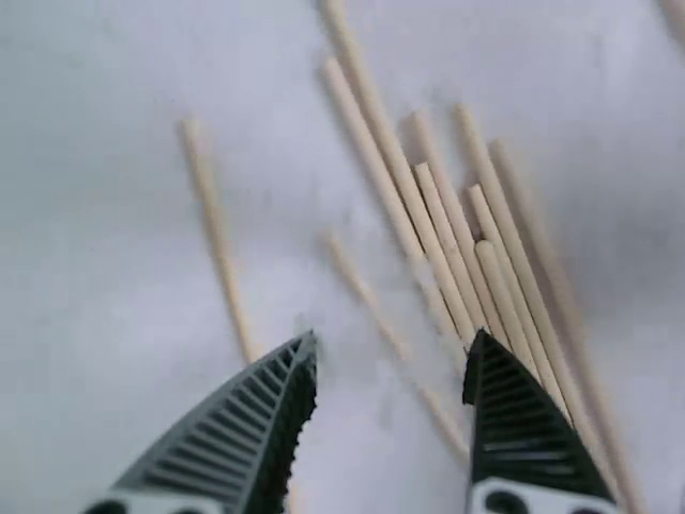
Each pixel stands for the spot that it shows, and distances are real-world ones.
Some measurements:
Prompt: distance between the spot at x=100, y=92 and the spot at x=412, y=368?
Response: 0.148 m

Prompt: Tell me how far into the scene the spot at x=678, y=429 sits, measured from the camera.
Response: 0.194 m

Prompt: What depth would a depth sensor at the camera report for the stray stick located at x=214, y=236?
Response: 0.173 m

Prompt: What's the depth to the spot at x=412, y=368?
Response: 0.186 m

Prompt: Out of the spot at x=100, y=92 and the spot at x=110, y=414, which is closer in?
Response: the spot at x=100, y=92

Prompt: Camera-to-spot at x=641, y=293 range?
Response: 0.179 m

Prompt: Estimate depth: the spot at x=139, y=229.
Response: 0.173 m

